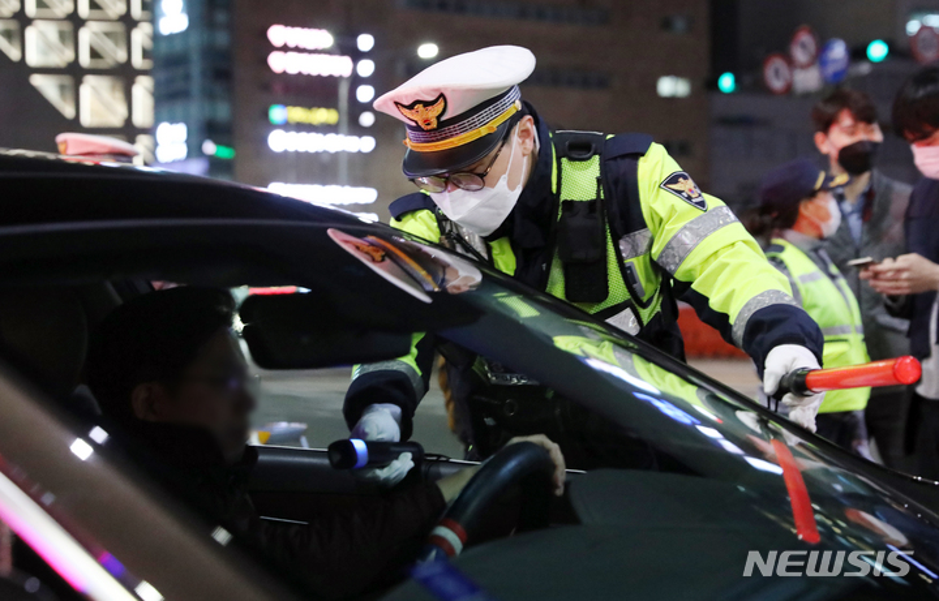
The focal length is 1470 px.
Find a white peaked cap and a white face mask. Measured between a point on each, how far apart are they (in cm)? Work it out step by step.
White peaked cap: at (462, 81), depth ≈ 259.1 cm
White face mask: at (483, 202), depth ≈ 268.1 cm
Difference in the image plane ≈ 21.0 cm
Depth difference = 268.1 - 259.1 = 9.0 cm
Total distance = √(difference in the image plane² + depth difference²) = √(21.0² + 9.0²) = 22.8 cm
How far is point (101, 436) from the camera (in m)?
1.644
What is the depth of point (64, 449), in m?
1.612
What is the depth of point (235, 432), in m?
1.826
